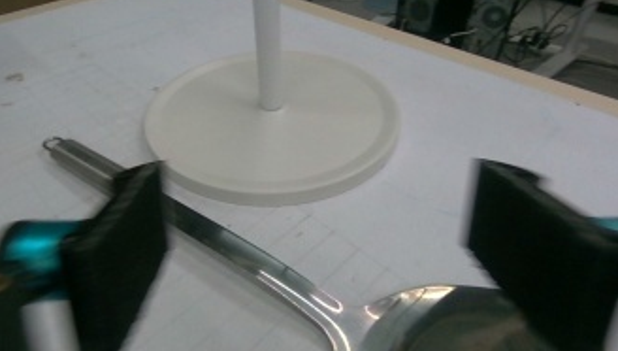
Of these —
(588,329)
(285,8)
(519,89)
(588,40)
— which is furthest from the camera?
(588,40)

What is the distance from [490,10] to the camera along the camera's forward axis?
5.157ft

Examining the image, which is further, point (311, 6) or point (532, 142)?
point (311, 6)

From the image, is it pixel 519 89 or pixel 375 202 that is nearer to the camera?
pixel 375 202

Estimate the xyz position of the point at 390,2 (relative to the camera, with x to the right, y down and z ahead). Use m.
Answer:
(0.487, -1.035, 2.484)

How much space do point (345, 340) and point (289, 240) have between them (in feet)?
0.223

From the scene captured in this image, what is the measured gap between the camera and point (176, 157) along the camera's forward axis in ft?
0.934

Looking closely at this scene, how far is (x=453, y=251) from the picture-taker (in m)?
0.247

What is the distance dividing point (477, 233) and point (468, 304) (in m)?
0.123

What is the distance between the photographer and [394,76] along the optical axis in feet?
1.331

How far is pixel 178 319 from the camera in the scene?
20.6 centimetres

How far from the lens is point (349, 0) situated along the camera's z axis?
8.212 feet

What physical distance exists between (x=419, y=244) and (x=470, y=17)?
5.294 ft

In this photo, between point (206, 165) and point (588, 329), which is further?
point (206, 165)

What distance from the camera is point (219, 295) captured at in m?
0.218

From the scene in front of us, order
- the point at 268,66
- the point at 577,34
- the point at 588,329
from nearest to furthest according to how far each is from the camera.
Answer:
the point at 588,329 < the point at 268,66 < the point at 577,34

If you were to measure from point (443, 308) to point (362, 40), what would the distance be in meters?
0.344

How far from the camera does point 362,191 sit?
0.282 metres

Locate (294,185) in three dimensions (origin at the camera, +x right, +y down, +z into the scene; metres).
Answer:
(-0.010, 0.007, 0.266)

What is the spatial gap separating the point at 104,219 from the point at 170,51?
415mm

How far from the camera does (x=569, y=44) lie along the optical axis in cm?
173.2

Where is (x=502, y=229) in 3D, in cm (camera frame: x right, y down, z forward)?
(3.9, 1.1, 8.6)

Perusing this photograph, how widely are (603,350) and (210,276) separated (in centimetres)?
19.1
